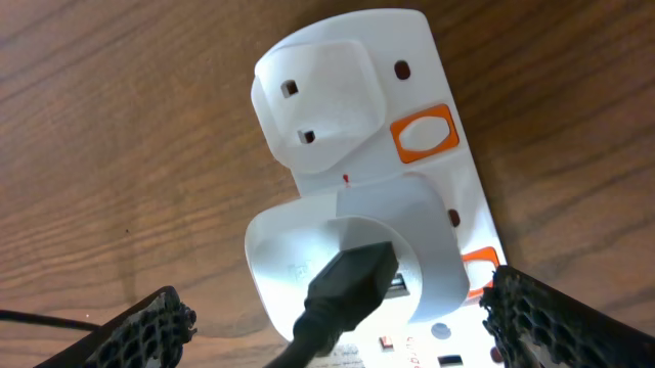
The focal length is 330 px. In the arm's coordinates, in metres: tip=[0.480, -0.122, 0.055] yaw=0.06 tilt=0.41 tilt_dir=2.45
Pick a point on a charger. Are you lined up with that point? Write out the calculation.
Charger: pixel (349, 287)
Where the gripper would land: (366, 237)
Offset right in the picture ~ 0.013 m, ignoring height (the point only appears left of the landing spot because of the viewpoint)
Offset up in the picture ~ 0.017 m, ignoring height (the point only appears below the landing spot because of the viewpoint)
Picture right, in the arm's axes = (cos(yaw), sin(yaw)) = (cos(0.06), sin(0.06)) = (0.998, 0.060)
Picture up, in the arm's axes = (-sin(yaw), cos(yaw)) = (-0.060, 0.998)
Move = offset right * picture right + offset up * picture up = 0.013 * (0.998, 0.060) + 0.017 * (-0.060, 0.998) = (0.012, 0.018) m
Goal = tip + move = (0.480, -0.122) + (0.012, 0.018) = (0.492, -0.104) m
Distance to move = sqrt(0.012**2 + 0.018**2) = 0.022 m
Lined up (within 0.02 m)? 0.022 >= 0.02, so no
